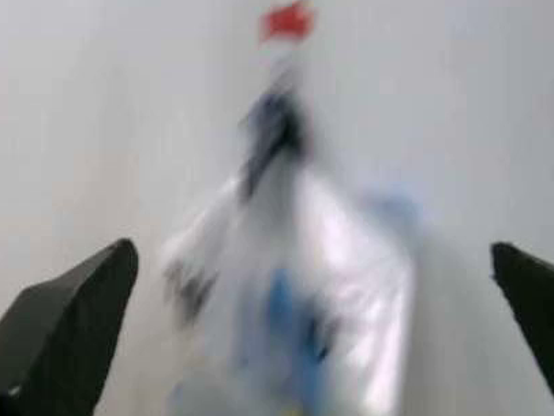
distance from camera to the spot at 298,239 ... 43.1cm
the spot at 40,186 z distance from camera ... 69.7cm
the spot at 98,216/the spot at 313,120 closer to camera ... The spot at 313,120
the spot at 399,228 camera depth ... 39.4cm
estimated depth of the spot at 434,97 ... 41.8cm
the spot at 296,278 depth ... 42.1cm
